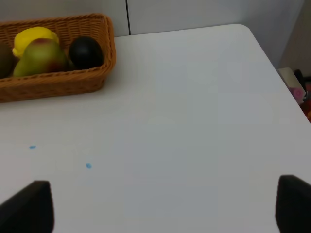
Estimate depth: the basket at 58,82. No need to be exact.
around 20 in
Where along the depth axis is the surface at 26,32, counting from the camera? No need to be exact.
around 22 in
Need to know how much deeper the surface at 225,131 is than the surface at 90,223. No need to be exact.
around 4 in
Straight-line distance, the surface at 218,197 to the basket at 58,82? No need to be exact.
around 13 in
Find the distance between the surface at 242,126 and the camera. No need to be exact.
around 19 in
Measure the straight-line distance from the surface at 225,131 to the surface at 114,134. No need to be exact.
around 7 in
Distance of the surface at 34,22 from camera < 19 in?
no
